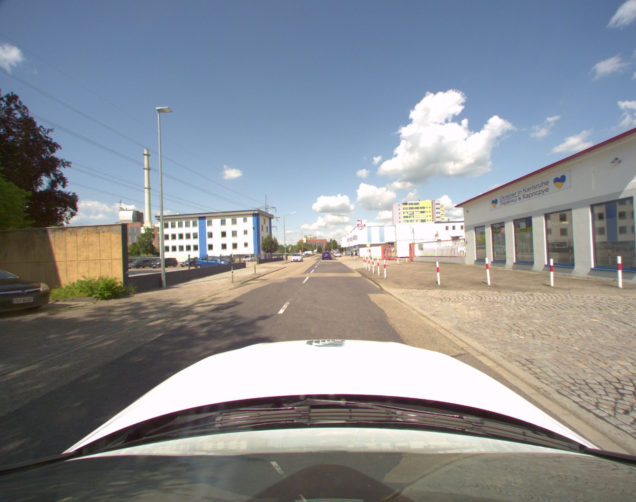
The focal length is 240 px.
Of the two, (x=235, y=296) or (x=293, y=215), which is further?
(x=293, y=215)

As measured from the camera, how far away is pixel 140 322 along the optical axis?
20.7 feet

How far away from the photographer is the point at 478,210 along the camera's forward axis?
1604 centimetres

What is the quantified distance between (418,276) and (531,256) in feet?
17.5

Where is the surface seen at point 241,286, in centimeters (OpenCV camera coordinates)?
(-442, 198, 1293)

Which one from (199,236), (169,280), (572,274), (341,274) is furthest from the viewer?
(199,236)

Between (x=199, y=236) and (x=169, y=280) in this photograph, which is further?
(x=199, y=236)

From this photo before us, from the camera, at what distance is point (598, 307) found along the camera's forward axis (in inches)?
214

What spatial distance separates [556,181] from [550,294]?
6.02 m

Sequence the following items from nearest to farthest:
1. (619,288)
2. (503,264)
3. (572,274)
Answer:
(619,288), (572,274), (503,264)

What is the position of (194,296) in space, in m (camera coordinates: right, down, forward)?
(-5.46, 1.97, 10.13)

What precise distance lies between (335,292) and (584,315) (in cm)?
675

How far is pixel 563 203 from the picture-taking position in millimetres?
9703

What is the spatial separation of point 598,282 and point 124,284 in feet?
57.0

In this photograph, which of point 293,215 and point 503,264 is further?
point 293,215

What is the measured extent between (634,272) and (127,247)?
1769cm

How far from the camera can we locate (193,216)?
195ft

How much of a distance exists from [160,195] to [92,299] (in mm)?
5324

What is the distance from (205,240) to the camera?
59.8 meters

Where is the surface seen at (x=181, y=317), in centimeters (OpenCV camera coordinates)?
(-389, 185, 660)

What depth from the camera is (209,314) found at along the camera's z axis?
21.9 ft

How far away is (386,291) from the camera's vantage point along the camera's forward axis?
966 cm

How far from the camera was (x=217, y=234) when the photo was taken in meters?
59.5
